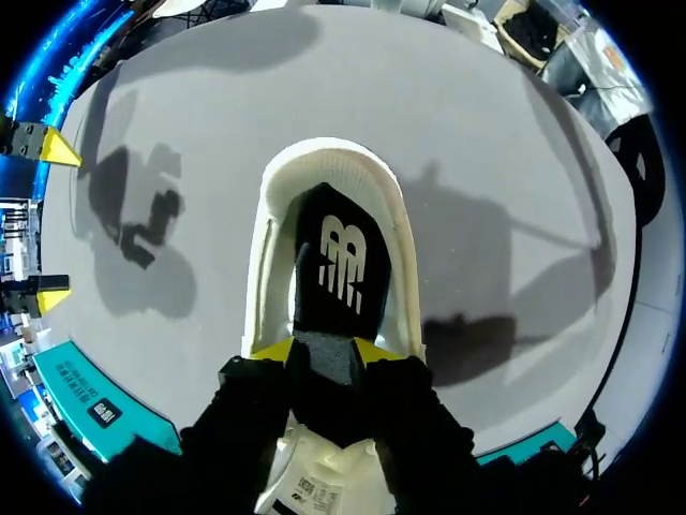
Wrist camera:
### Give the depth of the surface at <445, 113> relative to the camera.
About 6.6 inches.

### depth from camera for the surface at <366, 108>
About 6.7 inches.

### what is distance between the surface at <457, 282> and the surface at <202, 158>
About 10.4 inches.

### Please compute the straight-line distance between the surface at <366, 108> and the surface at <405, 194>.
About 3.4 inches.

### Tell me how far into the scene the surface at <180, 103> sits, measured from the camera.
About 6.7 inches.

